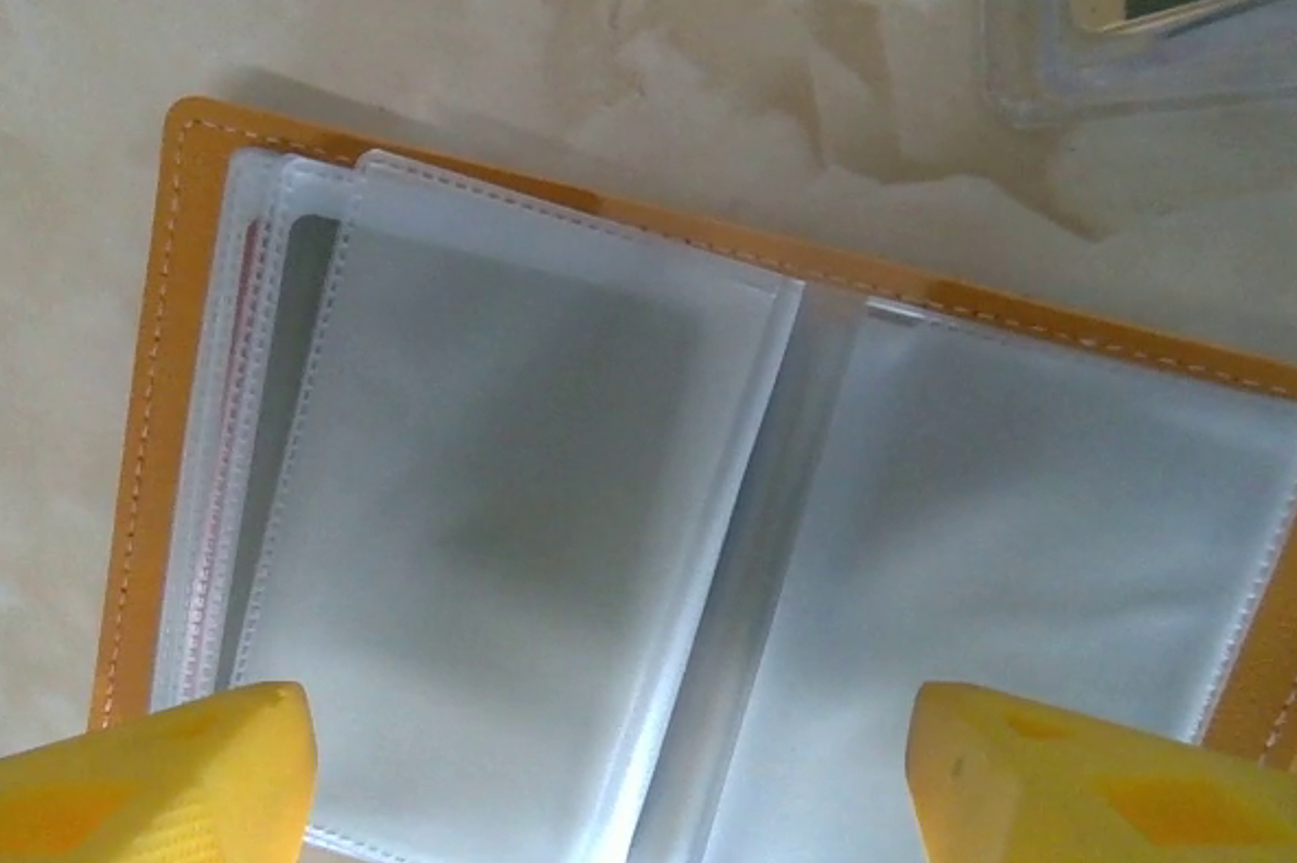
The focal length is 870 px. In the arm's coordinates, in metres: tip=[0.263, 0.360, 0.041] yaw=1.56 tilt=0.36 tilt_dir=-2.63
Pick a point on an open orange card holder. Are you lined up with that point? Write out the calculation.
Open orange card holder: at (564, 524)
Where the gripper would land: (641, 645)
Error right in the image ≈ -0.010 m
Error up in the image ≈ 0.016 m
Image right, in the arm's axes = (cos(yaw), sin(yaw)) = (cos(1.56), sin(1.56)) = (0.011, 1.000)
Image up, in the arm's axes = (-sin(yaw), cos(yaw)) = (-1.000, 0.011)
Move = error right × image right + error up × image up = -0.010 × (0.011, 1.000) + 0.016 × (-1.000, 0.011) = (-0.016, -0.010) m
Target = tip + move = (0.263, 0.360) + (-0.016, -0.010) = (0.247, 0.350) m
Length of the move = √((-0.016)² + (-0.010)²) = 0.019 m
Lined up (within 0.02 m)? 0.019 < 0.02, so yes
